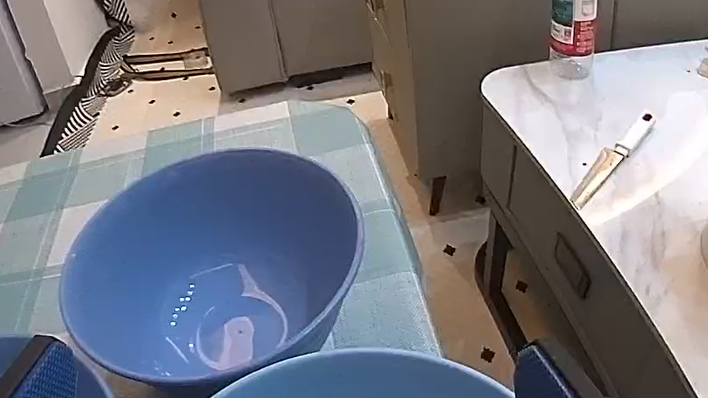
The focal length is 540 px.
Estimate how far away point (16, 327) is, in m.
0.368
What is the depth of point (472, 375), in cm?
18.9
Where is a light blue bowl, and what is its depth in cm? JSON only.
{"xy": [224, 261], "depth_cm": 34.7}
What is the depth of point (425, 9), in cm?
71.9
